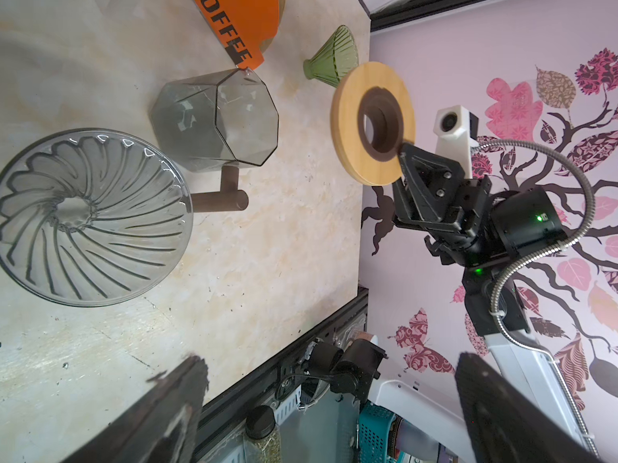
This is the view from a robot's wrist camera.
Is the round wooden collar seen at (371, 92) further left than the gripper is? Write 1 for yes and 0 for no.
0

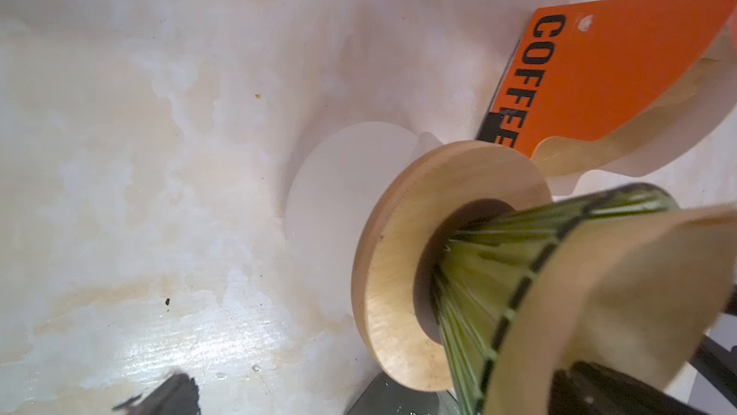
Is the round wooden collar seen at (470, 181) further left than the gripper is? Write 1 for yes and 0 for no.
0

